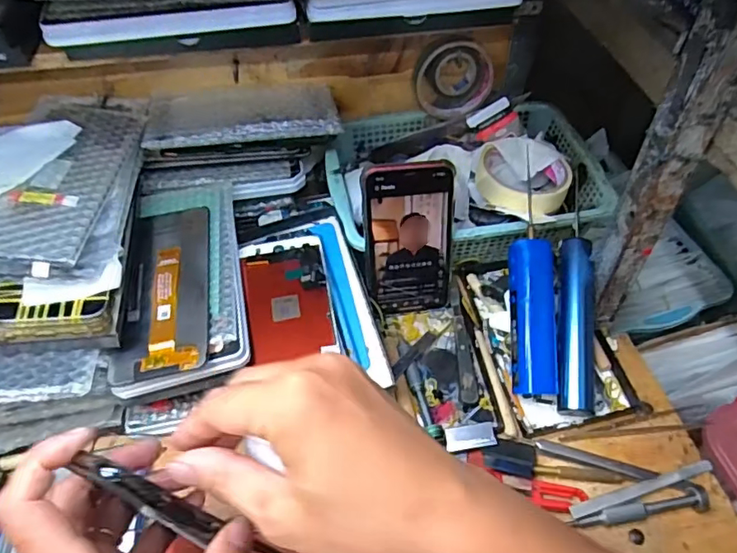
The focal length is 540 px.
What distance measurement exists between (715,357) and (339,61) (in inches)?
19.86

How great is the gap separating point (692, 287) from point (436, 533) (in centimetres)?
56.5

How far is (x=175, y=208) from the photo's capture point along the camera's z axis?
1.648 ft

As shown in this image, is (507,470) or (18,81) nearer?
(507,470)

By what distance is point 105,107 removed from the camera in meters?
0.506

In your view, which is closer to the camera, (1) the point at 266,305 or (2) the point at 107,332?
(2) the point at 107,332

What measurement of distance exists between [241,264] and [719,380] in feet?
1.625

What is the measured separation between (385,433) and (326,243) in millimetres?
296

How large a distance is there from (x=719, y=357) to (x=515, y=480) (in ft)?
1.030

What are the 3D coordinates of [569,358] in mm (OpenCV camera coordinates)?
(169, 69, 444)

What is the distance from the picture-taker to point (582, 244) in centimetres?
46.8

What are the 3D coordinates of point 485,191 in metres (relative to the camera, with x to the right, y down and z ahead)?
(0.113, -0.082, 0.514)

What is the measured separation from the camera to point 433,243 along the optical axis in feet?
1.550

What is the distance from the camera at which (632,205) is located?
0.399 meters

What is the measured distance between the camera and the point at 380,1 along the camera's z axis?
0.426 meters

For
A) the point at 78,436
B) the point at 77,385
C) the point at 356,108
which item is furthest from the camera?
the point at 356,108

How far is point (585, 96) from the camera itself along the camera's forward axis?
2.787 ft

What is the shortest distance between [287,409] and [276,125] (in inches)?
13.01

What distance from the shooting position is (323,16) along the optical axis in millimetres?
431

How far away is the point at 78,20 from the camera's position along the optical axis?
407 millimetres

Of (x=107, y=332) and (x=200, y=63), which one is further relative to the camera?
(x=200, y=63)

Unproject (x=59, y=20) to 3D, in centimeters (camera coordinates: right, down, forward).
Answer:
(-21.5, -18.0, 40.4)

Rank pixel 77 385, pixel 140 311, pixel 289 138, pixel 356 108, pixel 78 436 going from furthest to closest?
pixel 356 108
pixel 289 138
pixel 140 311
pixel 77 385
pixel 78 436
